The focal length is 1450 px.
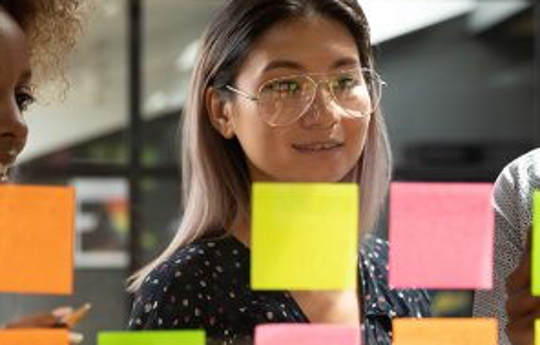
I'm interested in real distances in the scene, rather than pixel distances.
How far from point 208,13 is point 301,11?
238mm

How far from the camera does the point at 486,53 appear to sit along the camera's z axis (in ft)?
35.8

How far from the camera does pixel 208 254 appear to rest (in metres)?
1.60

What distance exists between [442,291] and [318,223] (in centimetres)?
22

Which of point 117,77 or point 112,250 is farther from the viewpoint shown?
point 117,77

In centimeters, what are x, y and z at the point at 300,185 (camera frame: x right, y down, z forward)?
(3, 1, 148)

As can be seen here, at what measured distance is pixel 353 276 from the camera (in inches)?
58.6

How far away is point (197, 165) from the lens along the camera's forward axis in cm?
167

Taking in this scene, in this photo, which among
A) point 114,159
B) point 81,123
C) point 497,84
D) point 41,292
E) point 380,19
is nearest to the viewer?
point 41,292

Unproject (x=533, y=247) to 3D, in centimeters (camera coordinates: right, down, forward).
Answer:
(28, 8, 152)

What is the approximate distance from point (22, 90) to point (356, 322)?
44cm

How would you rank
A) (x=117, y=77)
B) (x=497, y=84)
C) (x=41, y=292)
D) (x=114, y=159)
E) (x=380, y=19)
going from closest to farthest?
1. (x=41, y=292)
2. (x=380, y=19)
3. (x=114, y=159)
4. (x=117, y=77)
5. (x=497, y=84)

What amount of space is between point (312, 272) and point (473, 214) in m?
0.18

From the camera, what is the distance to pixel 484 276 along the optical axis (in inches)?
59.2

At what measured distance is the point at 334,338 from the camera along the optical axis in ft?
4.87

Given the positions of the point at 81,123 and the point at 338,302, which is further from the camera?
the point at 81,123

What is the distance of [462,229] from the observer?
1.49 meters

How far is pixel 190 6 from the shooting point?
19.3 ft

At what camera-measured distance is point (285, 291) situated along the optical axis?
1491mm

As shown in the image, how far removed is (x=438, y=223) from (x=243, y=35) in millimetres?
320

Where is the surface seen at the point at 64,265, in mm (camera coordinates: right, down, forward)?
(-204, 92, 1434)

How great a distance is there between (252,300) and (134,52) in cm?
435

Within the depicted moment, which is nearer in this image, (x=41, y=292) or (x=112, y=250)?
(x=41, y=292)
